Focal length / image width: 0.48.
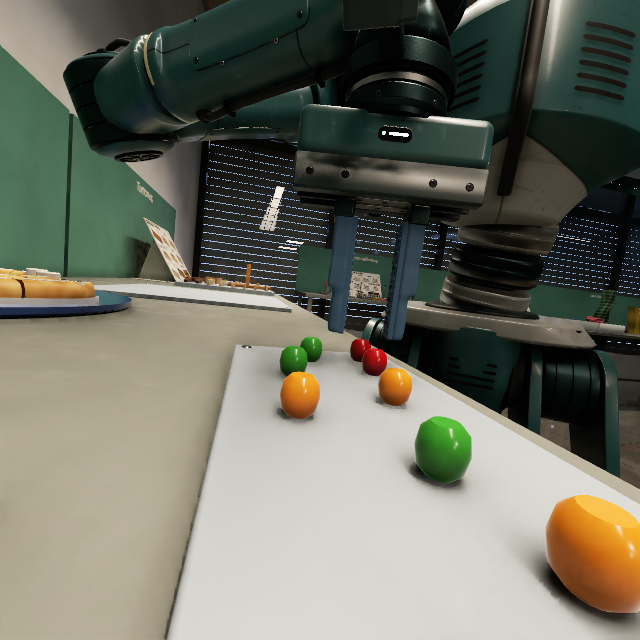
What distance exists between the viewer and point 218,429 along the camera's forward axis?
0.319ft

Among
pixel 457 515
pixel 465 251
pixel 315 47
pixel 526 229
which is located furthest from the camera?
pixel 465 251

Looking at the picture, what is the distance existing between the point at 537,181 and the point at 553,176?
0.053ft

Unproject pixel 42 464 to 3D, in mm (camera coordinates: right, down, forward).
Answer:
(-72, 37, 84)

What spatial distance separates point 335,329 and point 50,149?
103.2cm

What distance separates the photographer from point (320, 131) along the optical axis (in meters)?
0.185

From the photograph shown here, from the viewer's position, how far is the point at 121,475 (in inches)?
3.27

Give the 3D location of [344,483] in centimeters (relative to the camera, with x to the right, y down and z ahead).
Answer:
(0.6, 3.9, 7.7)

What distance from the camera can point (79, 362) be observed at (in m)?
0.171

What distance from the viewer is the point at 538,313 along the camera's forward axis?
394.8 cm

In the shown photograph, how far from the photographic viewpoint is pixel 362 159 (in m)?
0.186

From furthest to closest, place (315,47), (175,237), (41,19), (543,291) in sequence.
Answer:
(543,291), (175,237), (41,19), (315,47)

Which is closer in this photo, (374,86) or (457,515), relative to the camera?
(457,515)

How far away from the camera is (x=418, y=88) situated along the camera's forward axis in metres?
0.173

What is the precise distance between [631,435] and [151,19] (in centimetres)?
426.9

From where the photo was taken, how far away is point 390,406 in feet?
0.443

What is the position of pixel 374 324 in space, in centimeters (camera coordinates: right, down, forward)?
(9.8, 0.8, 58.2)

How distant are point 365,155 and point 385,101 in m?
0.028

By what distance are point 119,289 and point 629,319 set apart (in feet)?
17.182

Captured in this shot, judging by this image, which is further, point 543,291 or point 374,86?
point 543,291

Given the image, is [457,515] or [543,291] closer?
[457,515]

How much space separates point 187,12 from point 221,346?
2.804m

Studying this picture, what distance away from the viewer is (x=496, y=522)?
0.228ft
